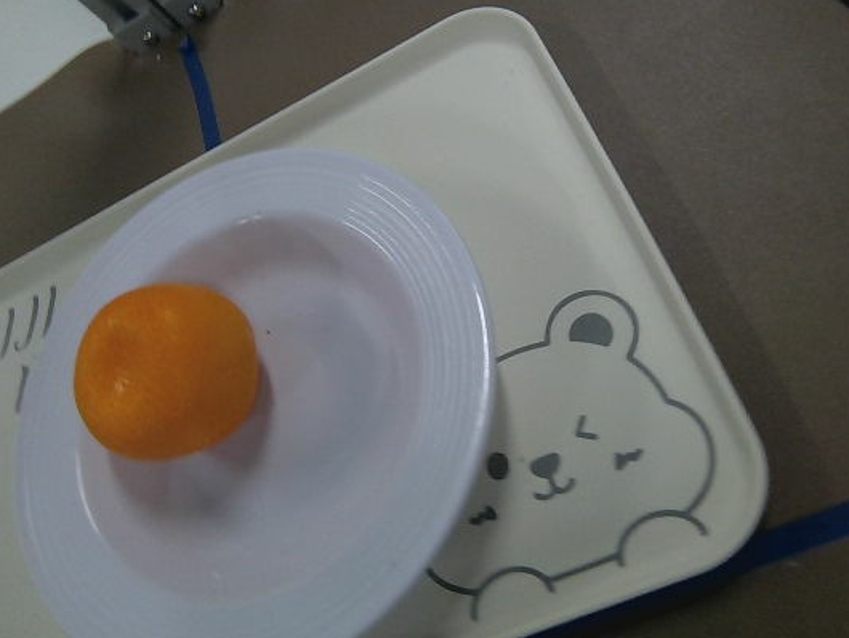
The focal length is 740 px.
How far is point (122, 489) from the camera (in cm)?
29.6
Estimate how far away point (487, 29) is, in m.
0.35
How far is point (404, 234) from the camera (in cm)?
28.9
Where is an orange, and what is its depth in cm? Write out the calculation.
Position in the image: (168, 361)
Opposite edges: (76, 371), (258, 371)
Size in the image = 258 - 76 = 182 px
Actual size ≈ 6.5 cm
Depth = focal length * actual size / size in the image = 740 * 6.5 / 182 = 26.4 cm
